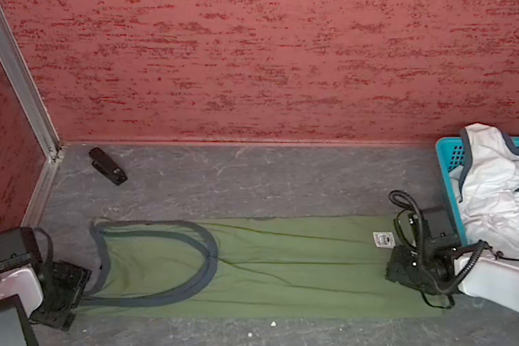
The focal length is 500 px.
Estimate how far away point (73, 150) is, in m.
1.236
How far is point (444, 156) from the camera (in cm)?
110.1
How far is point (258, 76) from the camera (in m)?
1.113
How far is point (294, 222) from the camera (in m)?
1.103
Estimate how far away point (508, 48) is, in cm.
106.3
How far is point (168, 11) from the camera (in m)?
0.990
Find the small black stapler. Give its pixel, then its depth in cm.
(99, 159), 117.1 cm
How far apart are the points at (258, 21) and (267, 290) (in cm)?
53.5
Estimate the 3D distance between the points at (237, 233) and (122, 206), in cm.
27.7
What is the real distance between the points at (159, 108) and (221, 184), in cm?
23.6
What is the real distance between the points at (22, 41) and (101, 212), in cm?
39.3
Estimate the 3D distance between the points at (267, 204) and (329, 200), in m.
0.143
